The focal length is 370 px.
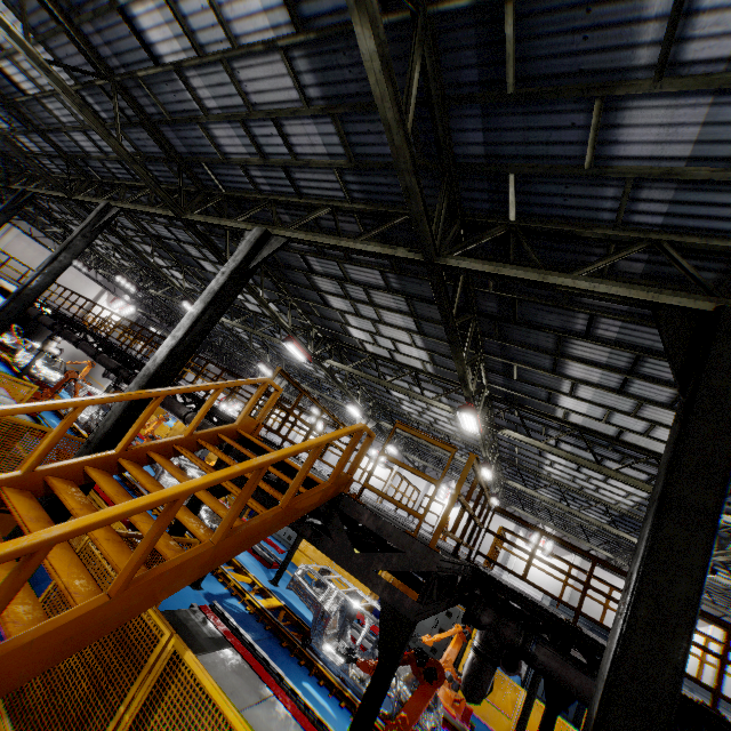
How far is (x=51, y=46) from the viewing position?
8.20 metres

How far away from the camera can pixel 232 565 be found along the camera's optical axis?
1223 cm

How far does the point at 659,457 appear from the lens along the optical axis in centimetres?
999

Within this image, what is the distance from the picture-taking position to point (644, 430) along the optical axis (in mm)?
9422

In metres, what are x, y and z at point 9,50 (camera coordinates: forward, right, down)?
(9.13, -8.89, -7.86)

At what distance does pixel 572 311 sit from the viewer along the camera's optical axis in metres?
7.02

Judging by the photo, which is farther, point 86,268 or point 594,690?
point 86,268

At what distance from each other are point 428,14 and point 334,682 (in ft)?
41.4

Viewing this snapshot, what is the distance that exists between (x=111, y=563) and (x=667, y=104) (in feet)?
22.8

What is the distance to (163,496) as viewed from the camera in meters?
2.94

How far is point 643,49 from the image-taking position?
3.48m

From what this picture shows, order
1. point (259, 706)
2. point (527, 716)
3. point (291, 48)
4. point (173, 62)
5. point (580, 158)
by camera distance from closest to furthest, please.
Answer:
point (259, 706)
point (580, 158)
point (291, 48)
point (173, 62)
point (527, 716)

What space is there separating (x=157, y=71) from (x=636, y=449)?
14494mm

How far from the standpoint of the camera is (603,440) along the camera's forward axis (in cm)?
1075

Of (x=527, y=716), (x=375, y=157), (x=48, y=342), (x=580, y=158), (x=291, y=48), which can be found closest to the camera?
(x=580, y=158)

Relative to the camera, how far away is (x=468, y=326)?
8.76 m

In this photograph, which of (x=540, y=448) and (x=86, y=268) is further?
(x=86, y=268)

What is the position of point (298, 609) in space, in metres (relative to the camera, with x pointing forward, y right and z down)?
(12.15, -2.22, 8.11)

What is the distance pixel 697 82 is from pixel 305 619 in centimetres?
1449

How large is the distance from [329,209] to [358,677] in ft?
36.8

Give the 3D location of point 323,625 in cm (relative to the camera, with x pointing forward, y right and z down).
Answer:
(922, -105, 655)

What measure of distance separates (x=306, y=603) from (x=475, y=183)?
10428mm

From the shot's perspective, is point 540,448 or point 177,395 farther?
point 177,395
